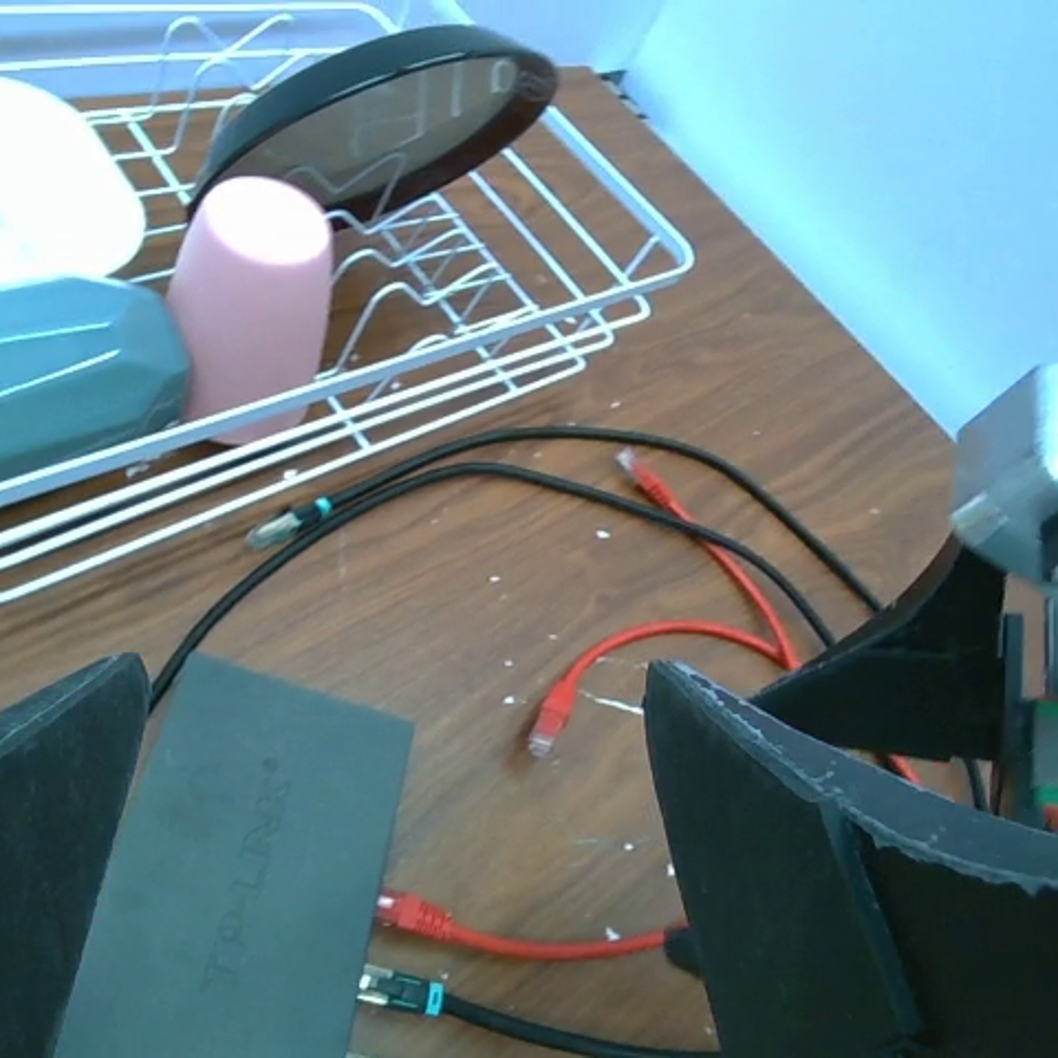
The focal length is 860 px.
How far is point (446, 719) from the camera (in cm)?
40.1
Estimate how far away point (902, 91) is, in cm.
68.3
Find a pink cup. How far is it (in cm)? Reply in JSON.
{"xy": [252, 285], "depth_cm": 34.8}
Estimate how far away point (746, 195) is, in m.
0.815
